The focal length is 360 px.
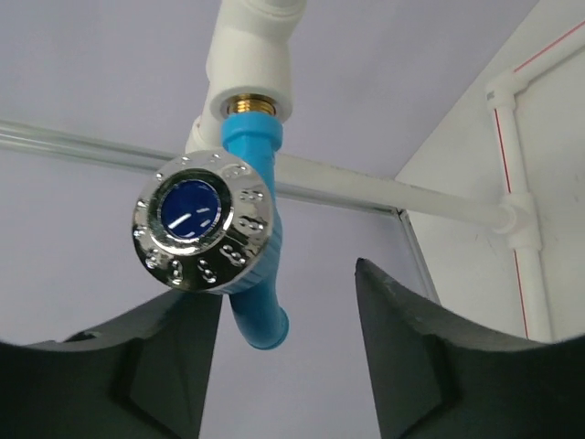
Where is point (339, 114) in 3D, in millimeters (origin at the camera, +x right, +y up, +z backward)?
(74, 180, -559)

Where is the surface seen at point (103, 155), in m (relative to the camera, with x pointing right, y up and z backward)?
(-0.293, 0.118, -0.560)

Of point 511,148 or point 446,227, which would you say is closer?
point 511,148

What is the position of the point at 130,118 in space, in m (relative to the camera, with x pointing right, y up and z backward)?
(-0.240, 0.167, -0.534)

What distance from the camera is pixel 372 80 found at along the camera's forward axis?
518 mm

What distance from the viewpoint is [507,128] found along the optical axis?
1.477ft

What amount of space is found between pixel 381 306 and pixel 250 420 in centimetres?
38.7

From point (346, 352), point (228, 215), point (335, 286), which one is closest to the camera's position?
point (228, 215)

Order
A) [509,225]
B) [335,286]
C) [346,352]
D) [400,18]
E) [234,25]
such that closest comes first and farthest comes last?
[234,25]
[509,225]
[400,18]
[346,352]
[335,286]

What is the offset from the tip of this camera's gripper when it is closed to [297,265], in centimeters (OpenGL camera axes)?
(1.1, -3.9, -43.1)

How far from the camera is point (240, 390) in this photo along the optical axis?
44.2cm

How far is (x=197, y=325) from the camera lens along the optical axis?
0.109 meters

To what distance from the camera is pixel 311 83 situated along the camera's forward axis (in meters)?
0.514

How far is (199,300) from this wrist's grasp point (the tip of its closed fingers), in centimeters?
4.7

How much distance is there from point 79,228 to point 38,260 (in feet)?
0.210

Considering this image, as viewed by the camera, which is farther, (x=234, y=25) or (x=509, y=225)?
(x=509, y=225)

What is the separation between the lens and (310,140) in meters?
0.596

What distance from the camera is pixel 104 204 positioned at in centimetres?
52.9

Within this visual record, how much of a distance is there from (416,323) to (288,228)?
0.536 metres

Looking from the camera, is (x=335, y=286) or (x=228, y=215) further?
(x=335, y=286)

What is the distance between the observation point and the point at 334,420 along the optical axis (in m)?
0.459

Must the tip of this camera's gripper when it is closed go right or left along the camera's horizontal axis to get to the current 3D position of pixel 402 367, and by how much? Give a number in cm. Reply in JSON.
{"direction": "right", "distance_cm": 2.8}

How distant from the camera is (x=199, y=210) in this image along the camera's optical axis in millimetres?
97

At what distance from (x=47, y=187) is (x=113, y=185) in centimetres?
8.6

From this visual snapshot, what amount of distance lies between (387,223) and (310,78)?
1.072 feet

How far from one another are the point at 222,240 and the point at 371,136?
0.551 m

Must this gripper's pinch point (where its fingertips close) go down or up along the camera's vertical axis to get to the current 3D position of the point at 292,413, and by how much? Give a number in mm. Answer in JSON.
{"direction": "down", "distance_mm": 210}
